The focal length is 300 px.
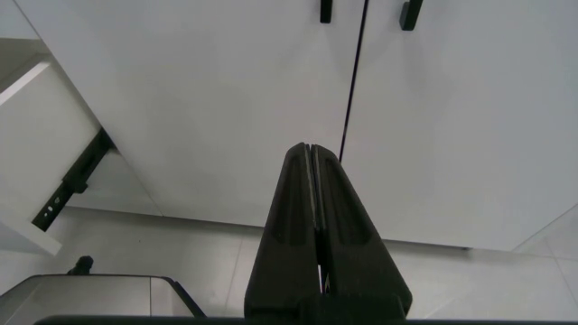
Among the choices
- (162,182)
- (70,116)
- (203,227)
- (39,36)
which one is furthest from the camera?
(203,227)

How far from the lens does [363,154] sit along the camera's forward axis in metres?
0.445

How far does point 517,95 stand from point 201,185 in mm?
491

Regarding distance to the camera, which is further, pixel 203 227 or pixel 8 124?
pixel 203 227

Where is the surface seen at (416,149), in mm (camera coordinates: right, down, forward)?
(185, -20, 424)

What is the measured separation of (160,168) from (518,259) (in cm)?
80.2

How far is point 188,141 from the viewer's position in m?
0.457

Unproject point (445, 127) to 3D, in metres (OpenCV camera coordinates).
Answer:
(0.208, -0.047, 0.389)

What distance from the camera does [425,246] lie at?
0.695 meters

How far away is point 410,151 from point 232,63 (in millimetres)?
276

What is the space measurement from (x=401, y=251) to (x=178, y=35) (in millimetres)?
633

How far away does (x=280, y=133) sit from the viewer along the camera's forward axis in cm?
42.5

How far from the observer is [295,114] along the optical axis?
395mm

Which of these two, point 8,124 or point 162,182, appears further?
point 162,182

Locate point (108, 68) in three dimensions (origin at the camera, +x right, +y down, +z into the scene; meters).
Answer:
(-0.226, -0.119, 0.365)

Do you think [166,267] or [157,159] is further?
[166,267]

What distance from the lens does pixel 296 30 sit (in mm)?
305

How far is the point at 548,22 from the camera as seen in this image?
0.277 m

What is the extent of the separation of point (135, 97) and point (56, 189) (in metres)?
0.170

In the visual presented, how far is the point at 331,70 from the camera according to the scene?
34.0 centimetres

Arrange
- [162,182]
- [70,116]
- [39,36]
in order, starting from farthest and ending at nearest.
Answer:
[162,182] → [70,116] → [39,36]

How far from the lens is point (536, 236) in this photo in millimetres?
568

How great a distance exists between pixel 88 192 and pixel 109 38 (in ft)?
1.352
